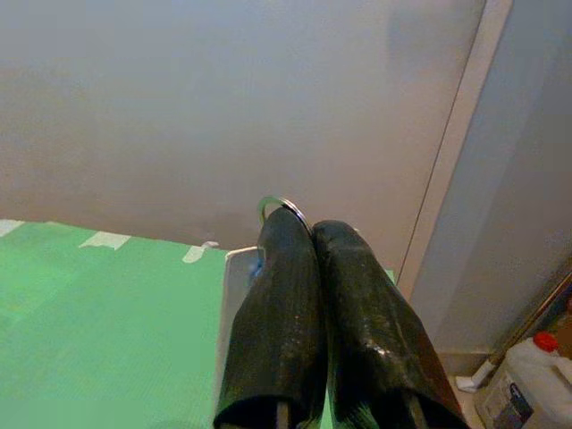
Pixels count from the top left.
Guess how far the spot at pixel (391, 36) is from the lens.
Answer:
52.0 centimeters.
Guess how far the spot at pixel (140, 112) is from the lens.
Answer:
56.2 centimeters.
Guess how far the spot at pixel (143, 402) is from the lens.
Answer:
27.0 centimeters.
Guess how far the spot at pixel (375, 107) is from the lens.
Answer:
56.9 centimeters.
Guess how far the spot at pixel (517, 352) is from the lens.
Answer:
78.1 centimeters.
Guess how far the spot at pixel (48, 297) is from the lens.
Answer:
36.0 centimeters.
